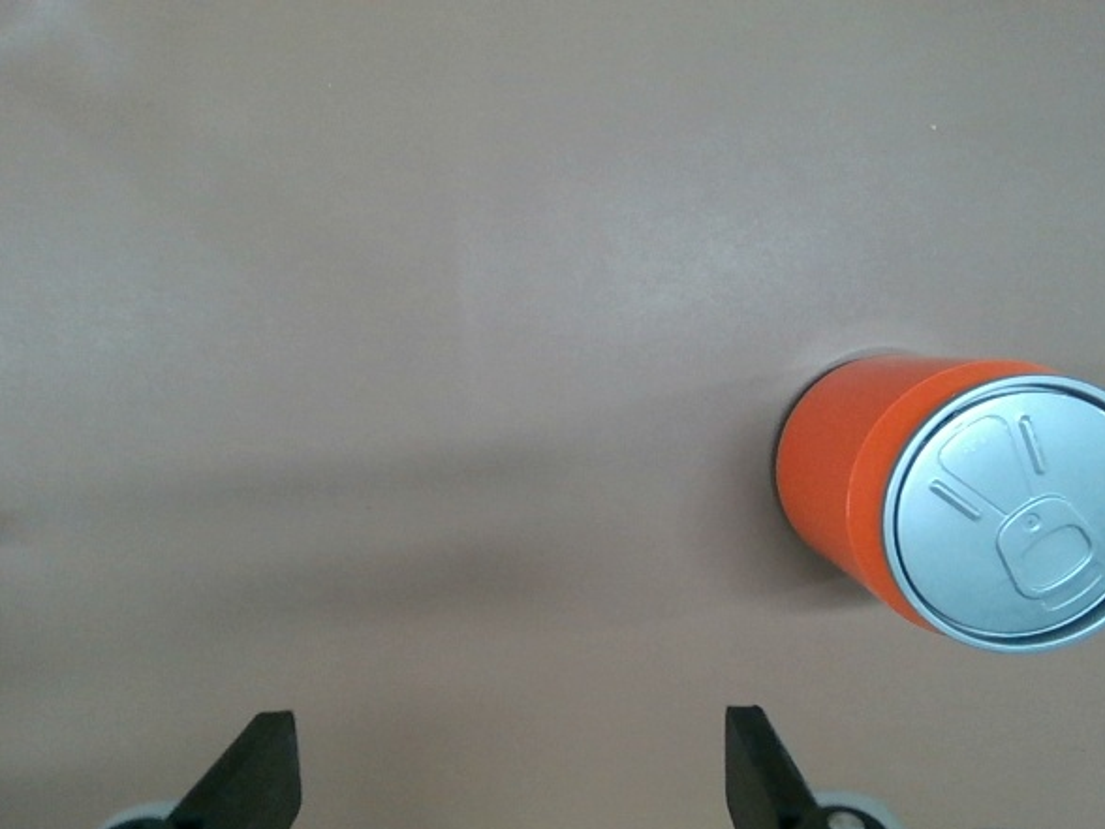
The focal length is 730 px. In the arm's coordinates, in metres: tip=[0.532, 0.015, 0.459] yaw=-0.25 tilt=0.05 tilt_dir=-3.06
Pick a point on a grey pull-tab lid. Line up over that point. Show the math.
Grey pull-tab lid: at (1021, 502)
Where the gripper would land: (568, 452)
Gap right in the picture ≈ 0.266 m
Gap up in the picture ≈ -0.004 m
Picture right, in the arm's axes = (cos(yaw), sin(yaw)) = (cos(-0.25), sin(-0.25)) = (0.969, -0.247)
Picture up, in the arm's axes = (-sin(yaw), cos(yaw)) = (0.247, 0.969)
Move = gap right * picture right + gap up * picture up = 0.266 * (0.969, -0.247) + (-0.004) * (0.247, 0.969) = (0.257, -0.070) m
New position = tip + move = (0.532, 0.015) + (0.257, -0.070) = (0.789, -0.055) m
Distance to move = sqrt(0.257^2 + (-0.070)^2) = 0.266 m
Lined up to begin with (within 0.02 m)? 0.266 >= 0.02, so no
